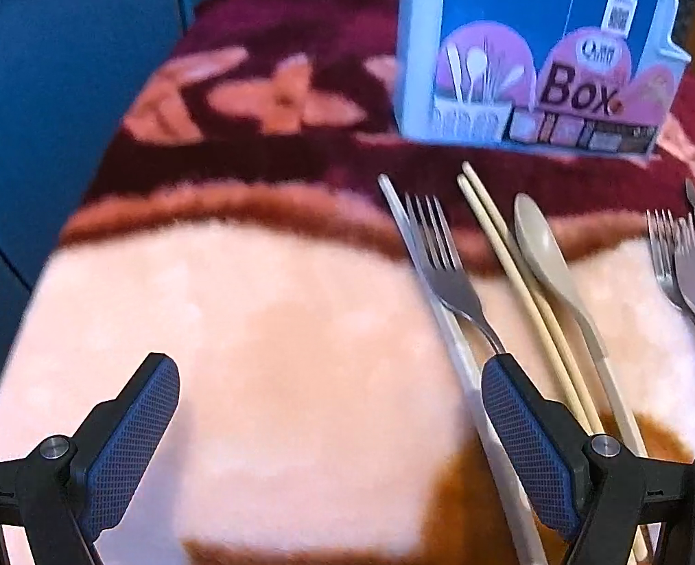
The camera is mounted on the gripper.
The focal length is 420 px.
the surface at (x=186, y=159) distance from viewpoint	0.211 m
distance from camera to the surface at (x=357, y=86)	0.262 m
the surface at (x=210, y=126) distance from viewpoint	0.253 m
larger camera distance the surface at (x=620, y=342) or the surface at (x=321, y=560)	the surface at (x=620, y=342)
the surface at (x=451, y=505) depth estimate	0.117 m
